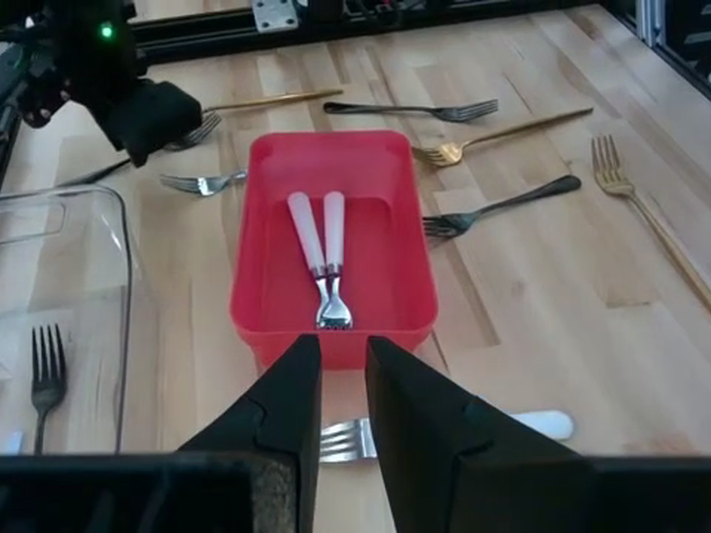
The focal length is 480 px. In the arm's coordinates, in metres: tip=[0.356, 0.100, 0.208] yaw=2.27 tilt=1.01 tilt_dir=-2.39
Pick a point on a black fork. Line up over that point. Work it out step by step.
Black fork: at (48, 341)
Going straight down, the gripper lands at: (351, 529)
Gap right in the picture ~ -0.217 m
Gap up in the picture ~ 0.125 m
Picture right, in the arm's axes = (cos(yaw), sin(yaw)) = (cos(2.27), sin(2.27)) = (-0.644, 0.765)
Picture up, in the arm's axes = (-sin(yaw), cos(yaw)) = (-0.765, -0.644)
Move = gap right * picture right + gap up * picture up = -0.217 * (-0.644, 0.765) + 0.125 * (-0.765, -0.644) = (0.044, -0.247) m
New position = tip + move = (0.356, 0.100) + (0.044, -0.247) = (0.400, -0.147) m
Length of the move = sqrt(0.044**2 + (-0.247)**2) = 0.251 m
Lined up already (within 0.02 m)? 0.251 >= 0.02, so no
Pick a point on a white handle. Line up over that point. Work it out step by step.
White handle: at (301, 212)
Going straight down, the gripper lands at: (351, 529)
Gap right in the picture ~ -0.027 m
Gap up in the picture ~ 0.241 m
Picture right, in the arm's axes = (cos(yaw), sin(yaw)) = (cos(2.27), sin(2.27)) = (-0.644, 0.765)
Picture up, in the arm's axes = (-sin(yaw), cos(yaw)) = (-0.765, -0.644)
Move = gap right * picture right + gap up * picture up = -0.027 * (-0.644, 0.765) + 0.241 * (-0.765, -0.644) = (-0.167, -0.176) m
New position = tip + move = (0.356, 0.100) + (-0.167, -0.176) = (0.189, -0.076) m
Length of the move = sqrt((-0.167)**2 + (-0.176)**2) = 0.243 m
Lined up already (within 0.02 m)? 0.243 >= 0.02, so no
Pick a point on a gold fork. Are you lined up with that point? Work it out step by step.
Gold fork: at (613, 182)
Going straight down, the gripper lands at: (351, 529)
Gap right in the picture ~ 0.252 m
Gap up in the picture ~ 0.274 m
Picture right, in the arm's axes = (cos(yaw), sin(yaw)) = (cos(2.27), sin(2.27)) = (-0.644, 0.765)
Picture up, in the arm's axes = (-sin(yaw), cos(yaw)) = (-0.765, -0.644)
Move = gap right * picture right + gap up * picture up = 0.252 * (-0.644, 0.765) + 0.274 * (-0.765, -0.644) = (-0.372, 0.016) m
New position = tip + move = (0.356, 0.100) + (-0.372, 0.016) = (-0.016, 0.116) m
Length of the move = sqrt((-0.372)**2 + 0.016**2) = 0.372 m
Lined up (within 0.02 m)? 0.372 >= 0.02, so no
